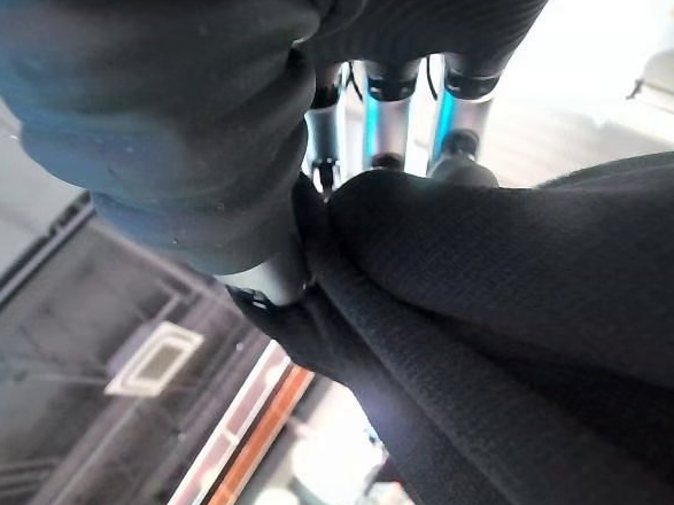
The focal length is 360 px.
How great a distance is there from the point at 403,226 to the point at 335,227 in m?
0.019

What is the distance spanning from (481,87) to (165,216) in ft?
0.326

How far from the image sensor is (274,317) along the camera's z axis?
0.093 meters

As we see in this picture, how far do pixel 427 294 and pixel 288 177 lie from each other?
0.033 meters

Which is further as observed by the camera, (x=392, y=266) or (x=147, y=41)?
(x=392, y=266)

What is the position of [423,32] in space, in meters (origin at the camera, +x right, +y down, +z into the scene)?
(0.016, -0.040, 0.069)

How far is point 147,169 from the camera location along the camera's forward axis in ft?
0.168

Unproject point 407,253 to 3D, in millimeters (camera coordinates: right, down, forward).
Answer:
(13, 0, 66)

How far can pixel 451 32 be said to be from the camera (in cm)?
6.9

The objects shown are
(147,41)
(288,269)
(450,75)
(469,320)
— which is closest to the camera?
(147,41)

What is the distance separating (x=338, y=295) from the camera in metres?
0.076

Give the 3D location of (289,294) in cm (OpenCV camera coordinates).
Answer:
(-1.2, 1.0, 8.9)

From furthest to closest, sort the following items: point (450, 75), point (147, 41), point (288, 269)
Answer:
point (450, 75), point (288, 269), point (147, 41)

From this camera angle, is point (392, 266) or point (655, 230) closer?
point (655, 230)

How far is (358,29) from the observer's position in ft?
0.227

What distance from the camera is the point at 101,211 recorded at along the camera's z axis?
6.8 centimetres

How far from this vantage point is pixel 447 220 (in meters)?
0.063

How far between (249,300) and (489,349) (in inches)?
2.32

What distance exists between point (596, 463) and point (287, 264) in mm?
62

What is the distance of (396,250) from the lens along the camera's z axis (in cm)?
6.7

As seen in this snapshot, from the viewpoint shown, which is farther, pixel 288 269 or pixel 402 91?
pixel 402 91

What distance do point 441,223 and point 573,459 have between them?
0.128ft

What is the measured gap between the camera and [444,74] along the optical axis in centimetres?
11.6
